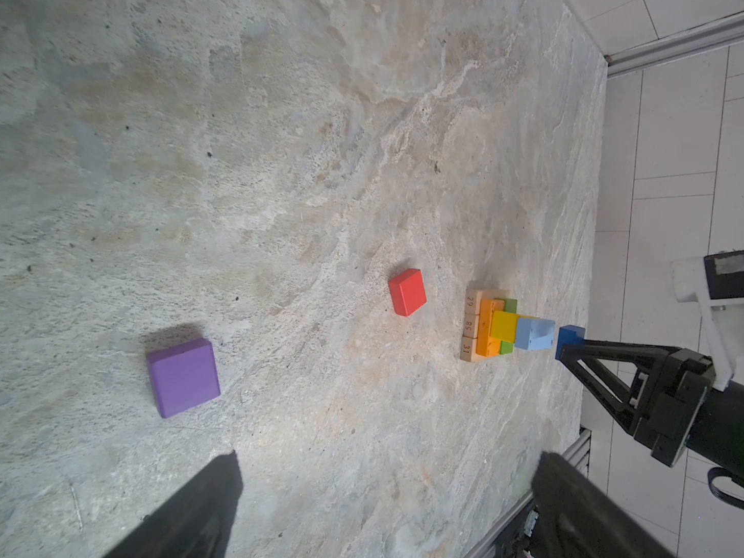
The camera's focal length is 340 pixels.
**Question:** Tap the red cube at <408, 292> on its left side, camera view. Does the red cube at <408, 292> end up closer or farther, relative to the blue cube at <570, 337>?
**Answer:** closer

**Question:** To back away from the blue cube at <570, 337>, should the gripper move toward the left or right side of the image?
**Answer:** left

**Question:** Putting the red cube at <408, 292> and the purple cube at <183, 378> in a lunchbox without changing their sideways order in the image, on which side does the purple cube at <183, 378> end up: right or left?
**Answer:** left

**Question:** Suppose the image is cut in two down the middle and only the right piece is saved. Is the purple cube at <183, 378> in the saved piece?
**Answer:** no

